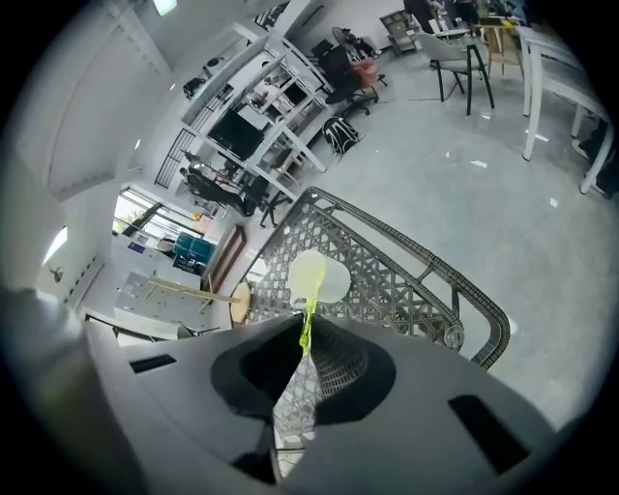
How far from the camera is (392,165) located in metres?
1.064

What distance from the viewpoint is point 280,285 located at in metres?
0.425

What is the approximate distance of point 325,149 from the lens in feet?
6.121

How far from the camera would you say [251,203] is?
5.552 ft

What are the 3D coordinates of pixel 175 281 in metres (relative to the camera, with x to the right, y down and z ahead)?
(-2.879, 0.784, 2.423)

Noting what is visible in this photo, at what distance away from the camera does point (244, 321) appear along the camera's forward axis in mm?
472

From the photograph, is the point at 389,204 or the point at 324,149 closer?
the point at 389,204

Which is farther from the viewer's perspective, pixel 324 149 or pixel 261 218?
pixel 261 218

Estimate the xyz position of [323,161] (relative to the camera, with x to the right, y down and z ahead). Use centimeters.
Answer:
(17.6, -109.8, 176.6)

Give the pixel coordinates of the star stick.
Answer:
(310, 303)

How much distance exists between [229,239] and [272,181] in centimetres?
167.5

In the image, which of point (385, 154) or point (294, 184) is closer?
point (385, 154)

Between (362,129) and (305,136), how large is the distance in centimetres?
105.9

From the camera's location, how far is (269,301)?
43.2 cm

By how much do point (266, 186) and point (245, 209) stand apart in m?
0.388

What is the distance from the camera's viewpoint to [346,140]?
55.46 inches

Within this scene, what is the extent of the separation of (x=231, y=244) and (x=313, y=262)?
108.71 inches

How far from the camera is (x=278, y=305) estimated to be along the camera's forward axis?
0.400 m
